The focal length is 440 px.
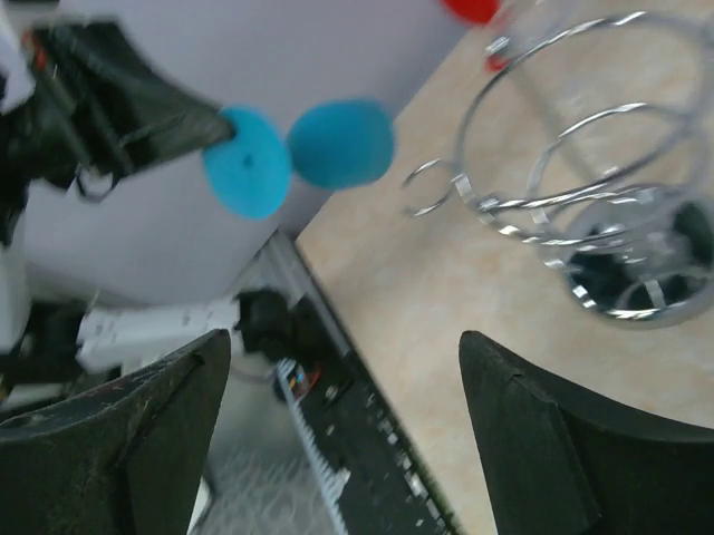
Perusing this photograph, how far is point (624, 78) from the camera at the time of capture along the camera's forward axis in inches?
19.97

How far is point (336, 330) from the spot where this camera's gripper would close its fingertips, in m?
0.516

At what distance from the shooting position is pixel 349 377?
60.6 centimetres

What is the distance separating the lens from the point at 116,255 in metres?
0.787

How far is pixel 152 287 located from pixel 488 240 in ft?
2.122

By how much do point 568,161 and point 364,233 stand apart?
12.46 inches

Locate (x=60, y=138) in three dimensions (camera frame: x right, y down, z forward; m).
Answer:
(-0.211, -0.094, 0.308)

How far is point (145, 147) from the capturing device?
0.301 m

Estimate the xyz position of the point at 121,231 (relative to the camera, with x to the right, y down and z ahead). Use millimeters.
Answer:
(-416, -70, 765)

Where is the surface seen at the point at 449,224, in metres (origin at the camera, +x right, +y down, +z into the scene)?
(0.126, -0.064, 0.599)

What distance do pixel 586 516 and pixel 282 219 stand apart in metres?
0.849

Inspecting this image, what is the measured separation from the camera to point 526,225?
52.0 cm

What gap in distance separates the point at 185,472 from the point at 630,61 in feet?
2.037

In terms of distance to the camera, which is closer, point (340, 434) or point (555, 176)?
point (555, 176)

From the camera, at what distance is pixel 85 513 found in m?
0.063

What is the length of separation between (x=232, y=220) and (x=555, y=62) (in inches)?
23.54

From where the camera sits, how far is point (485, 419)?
0.356 ft

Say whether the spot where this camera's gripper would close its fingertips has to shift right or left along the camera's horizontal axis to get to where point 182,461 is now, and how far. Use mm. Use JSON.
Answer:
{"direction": "left", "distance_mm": 35}

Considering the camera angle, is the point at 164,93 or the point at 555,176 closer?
the point at 164,93

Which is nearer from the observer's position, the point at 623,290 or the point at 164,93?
the point at 164,93

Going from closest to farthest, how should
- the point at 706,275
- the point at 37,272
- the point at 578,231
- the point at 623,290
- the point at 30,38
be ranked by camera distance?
the point at 30,38, the point at 706,275, the point at 623,290, the point at 578,231, the point at 37,272

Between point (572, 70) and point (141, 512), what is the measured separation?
652 mm

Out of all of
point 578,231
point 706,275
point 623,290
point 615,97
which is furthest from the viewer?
point 615,97

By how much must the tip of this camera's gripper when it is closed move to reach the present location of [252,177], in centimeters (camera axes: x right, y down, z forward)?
(-6.6, -8.3, 14.5)

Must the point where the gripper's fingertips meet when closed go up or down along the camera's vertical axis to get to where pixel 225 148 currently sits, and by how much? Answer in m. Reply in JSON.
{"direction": "up", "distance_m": 0.103}

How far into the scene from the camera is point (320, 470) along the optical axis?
579mm

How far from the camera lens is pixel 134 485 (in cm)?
7.4
